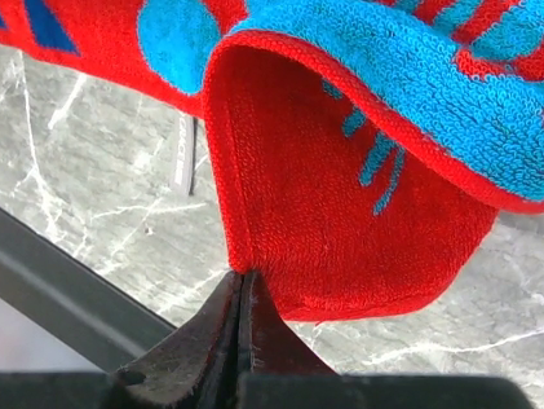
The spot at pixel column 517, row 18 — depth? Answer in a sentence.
The spot at pixel column 517, row 18 sits about 13.9 centimetres away.

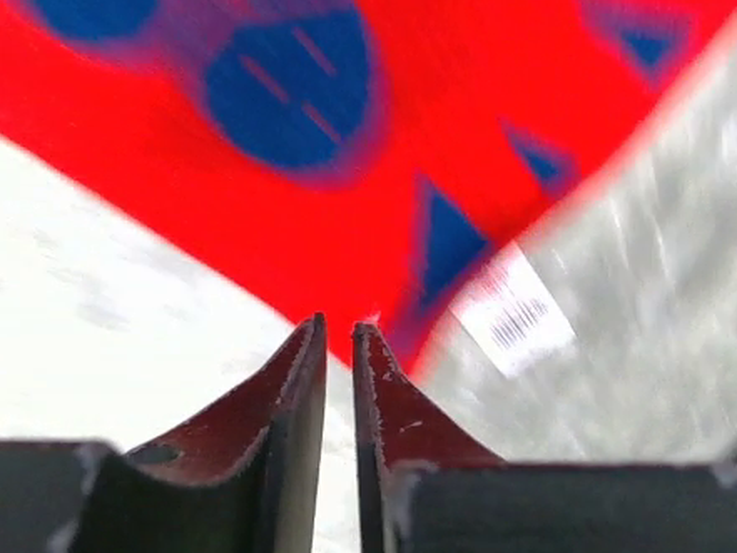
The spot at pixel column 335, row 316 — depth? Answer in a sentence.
The spot at pixel column 335, row 316 sits about 21.1 centimetres away.

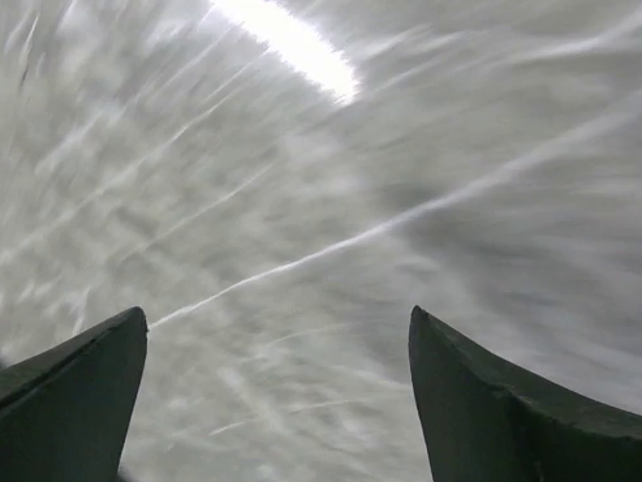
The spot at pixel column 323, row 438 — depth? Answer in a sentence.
The spot at pixel column 323, row 438 sits about 26.9 centimetres away.

